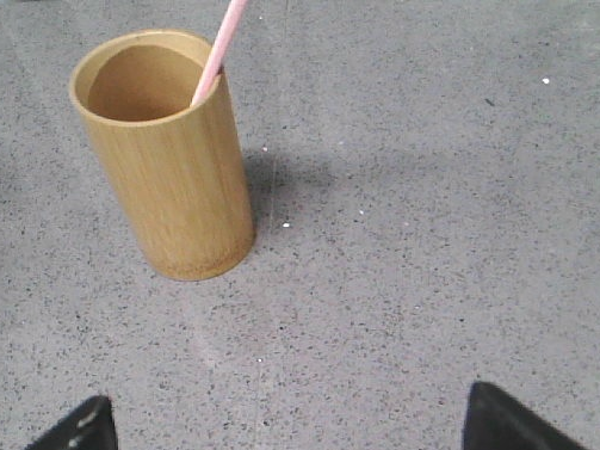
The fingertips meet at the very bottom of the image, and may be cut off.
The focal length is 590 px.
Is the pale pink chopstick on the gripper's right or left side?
left
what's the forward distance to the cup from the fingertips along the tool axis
198 mm
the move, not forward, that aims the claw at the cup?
left 63 mm, up 23 mm
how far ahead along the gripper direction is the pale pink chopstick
209 mm
